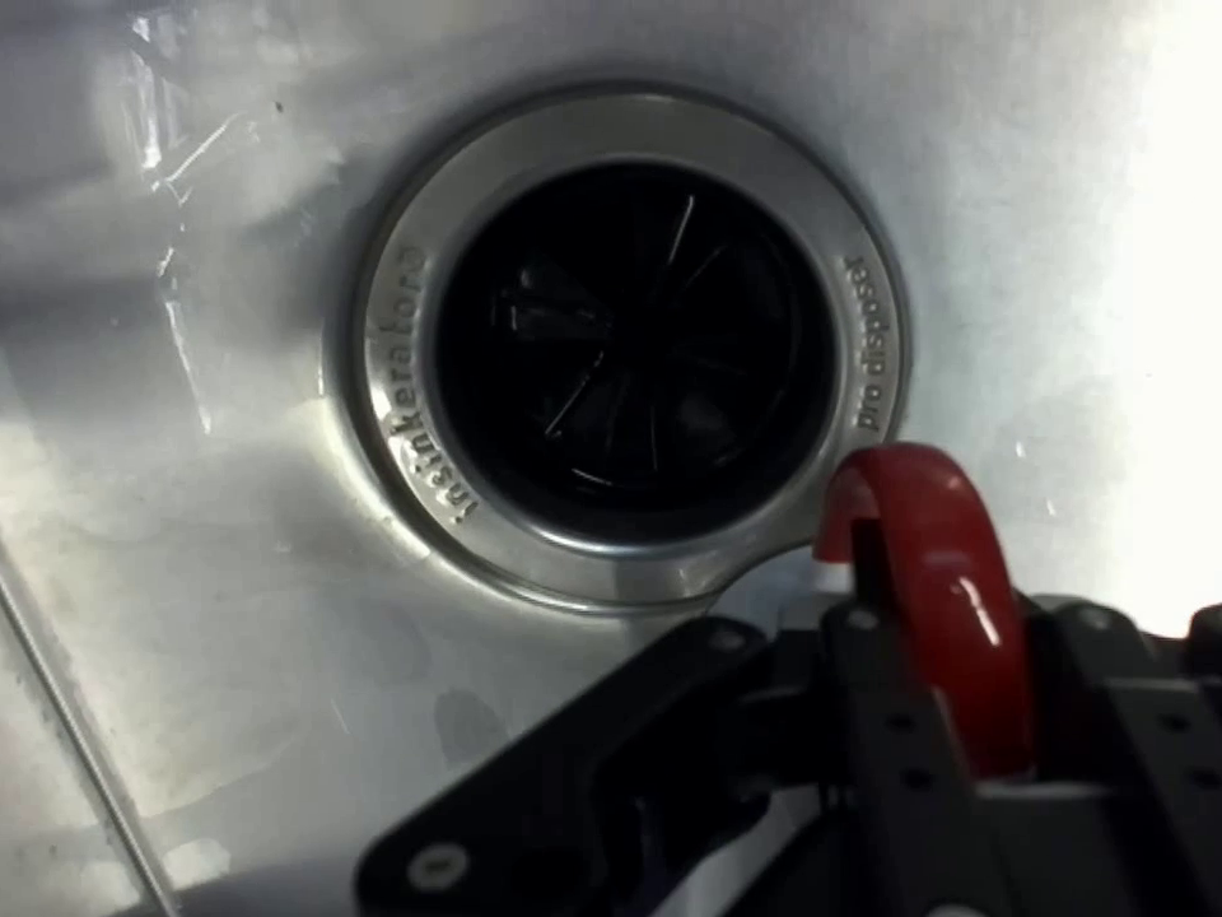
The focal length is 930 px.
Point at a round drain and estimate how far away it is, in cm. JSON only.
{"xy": [632, 348], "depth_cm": 21.8}
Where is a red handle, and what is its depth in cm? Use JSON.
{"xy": [898, 485], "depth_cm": 14.4}
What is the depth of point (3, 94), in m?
0.165
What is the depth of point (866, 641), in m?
0.121
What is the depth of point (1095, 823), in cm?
8.9
